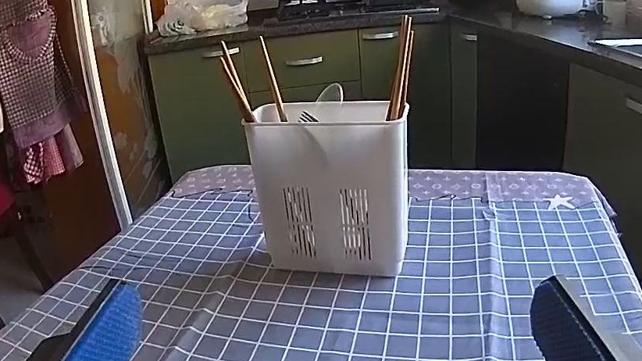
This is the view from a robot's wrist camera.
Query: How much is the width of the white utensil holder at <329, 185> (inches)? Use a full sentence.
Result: The breadth of the white utensil holder at <329, 185> is about 5.5 inches.
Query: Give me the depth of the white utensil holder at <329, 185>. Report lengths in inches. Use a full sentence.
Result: The white utensil holder at <329, 185> appears at a camera distance of 16.7 inches.
